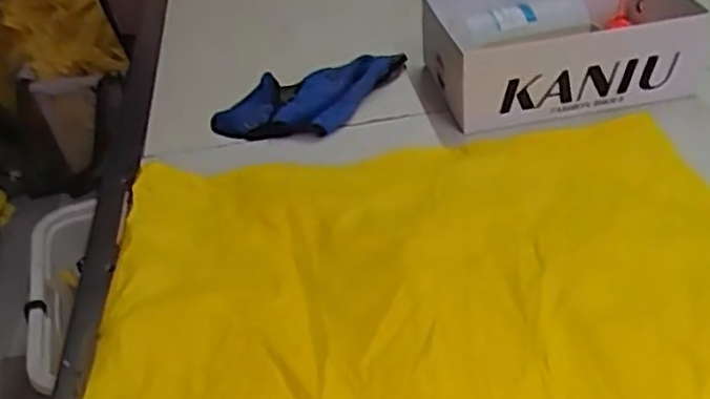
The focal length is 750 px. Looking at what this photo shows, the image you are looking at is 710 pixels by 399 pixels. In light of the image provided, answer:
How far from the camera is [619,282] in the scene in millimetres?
704

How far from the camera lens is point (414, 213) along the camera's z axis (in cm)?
83.2

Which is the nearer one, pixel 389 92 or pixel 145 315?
pixel 145 315

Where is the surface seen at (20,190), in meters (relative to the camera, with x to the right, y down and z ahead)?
(-1.108, -0.030, 2.468)

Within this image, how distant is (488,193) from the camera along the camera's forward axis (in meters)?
0.870

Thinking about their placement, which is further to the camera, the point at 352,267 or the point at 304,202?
the point at 304,202

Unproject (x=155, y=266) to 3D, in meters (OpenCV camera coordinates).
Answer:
(-0.214, 0.072, 0.800)

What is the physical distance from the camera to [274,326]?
2.362 ft

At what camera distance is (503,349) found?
0.646m

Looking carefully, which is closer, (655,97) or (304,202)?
(304,202)

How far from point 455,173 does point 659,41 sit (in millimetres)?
387

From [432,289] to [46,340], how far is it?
92.5 cm

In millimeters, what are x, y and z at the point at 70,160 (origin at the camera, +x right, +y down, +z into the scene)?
(-894, -124, 2344)

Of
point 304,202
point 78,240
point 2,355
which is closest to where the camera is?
point 304,202

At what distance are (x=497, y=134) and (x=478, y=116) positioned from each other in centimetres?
3.9

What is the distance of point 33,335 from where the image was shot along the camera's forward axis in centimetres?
138.8

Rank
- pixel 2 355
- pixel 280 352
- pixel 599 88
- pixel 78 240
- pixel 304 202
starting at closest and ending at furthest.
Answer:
pixel 280 352 < pixel 304 202 < pixel 599 88 < pixel 78 240 < pixel 2 355

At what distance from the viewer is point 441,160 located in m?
0.935

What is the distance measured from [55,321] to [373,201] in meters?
0.851

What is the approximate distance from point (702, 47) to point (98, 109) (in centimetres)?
170.6

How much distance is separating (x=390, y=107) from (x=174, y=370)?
1.765ft

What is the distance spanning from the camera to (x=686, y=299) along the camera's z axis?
26.10 inches

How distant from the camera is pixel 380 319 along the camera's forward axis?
2.303 feet
